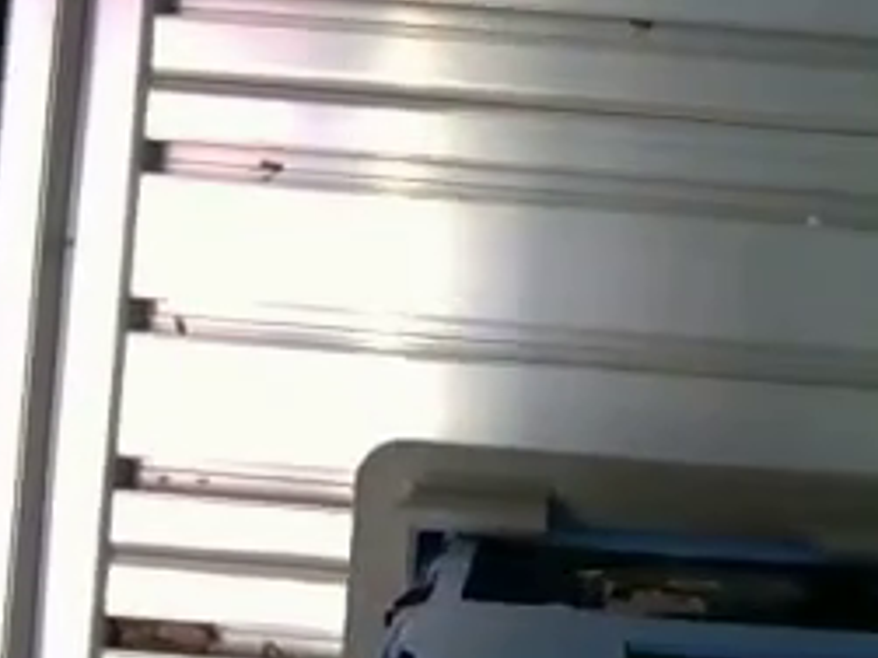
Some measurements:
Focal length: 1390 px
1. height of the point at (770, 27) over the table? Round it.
It's 0 cm up.
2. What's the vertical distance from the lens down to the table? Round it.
The camera is at 35 cm.
